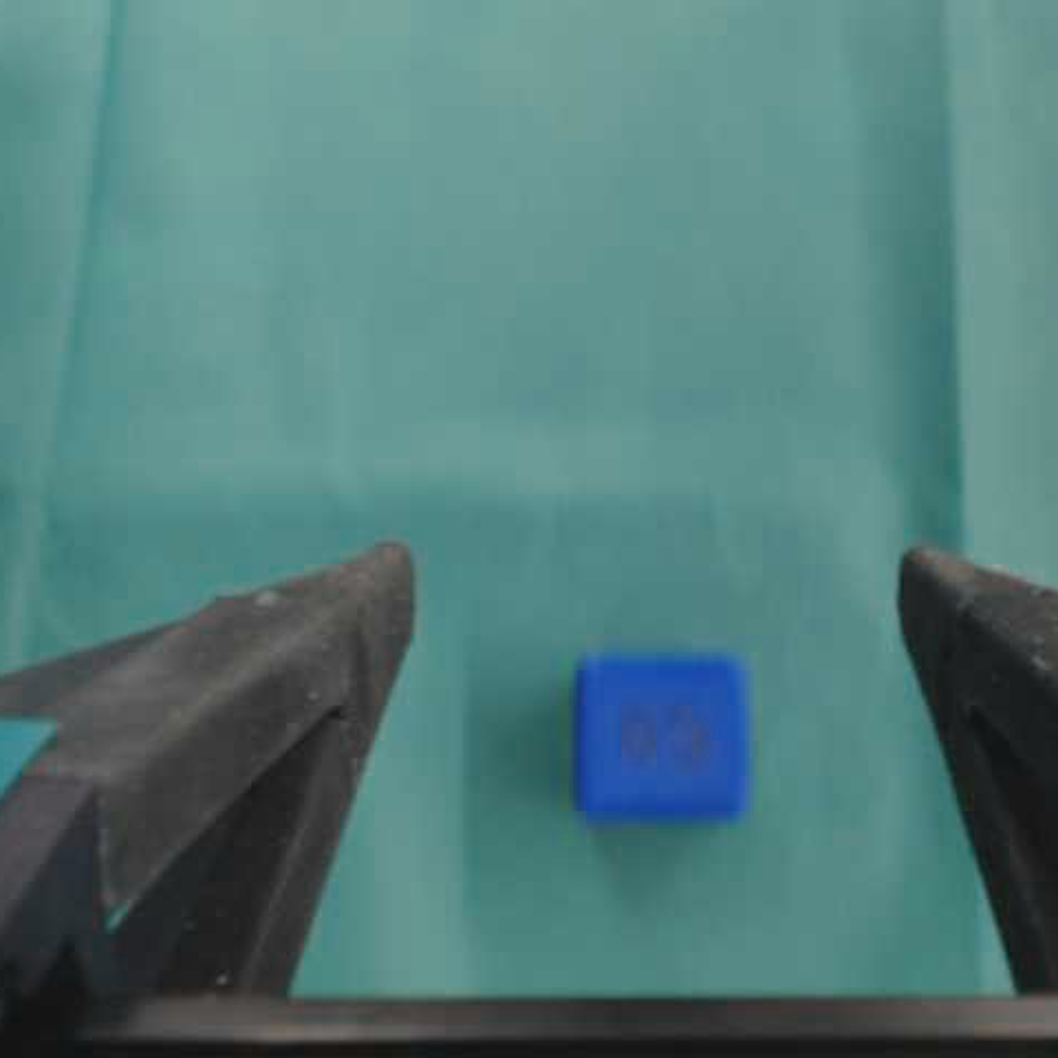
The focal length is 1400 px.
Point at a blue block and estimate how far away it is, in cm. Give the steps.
Pixel: (657, 739)
Opposite edges: (576, 737), (750, 737)
Size in pixels = 750 − 576 = 174 px
Actual size ≈ 4.0 cm
Distance = focal length × actual size / size in pixels = 1400 × 4.0 / 174 = 32.2 cm
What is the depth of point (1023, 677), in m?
0.12
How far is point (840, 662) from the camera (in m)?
0.36
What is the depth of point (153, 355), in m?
0.38
